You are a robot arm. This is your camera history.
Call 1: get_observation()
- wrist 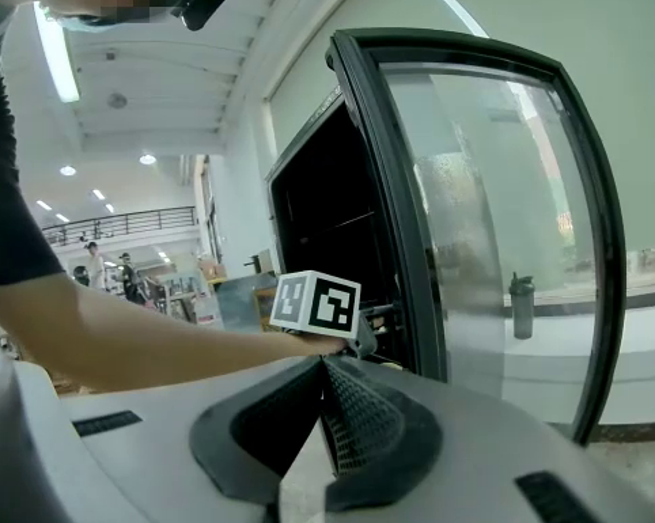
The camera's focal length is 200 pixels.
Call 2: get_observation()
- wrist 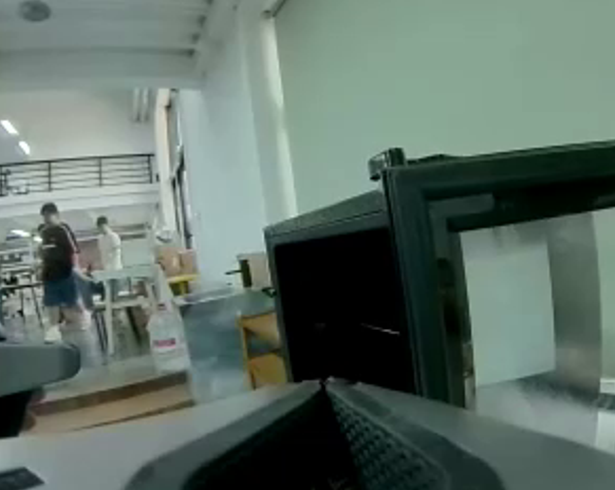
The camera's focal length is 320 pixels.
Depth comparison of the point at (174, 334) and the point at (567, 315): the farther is the point at (174, 334).
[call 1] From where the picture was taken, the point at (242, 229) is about 238 cm away.
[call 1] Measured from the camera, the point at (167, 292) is 237 cm away.
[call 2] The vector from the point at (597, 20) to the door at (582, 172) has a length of 85 cm.
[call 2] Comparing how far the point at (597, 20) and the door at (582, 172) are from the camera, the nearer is the door at (582, 172).
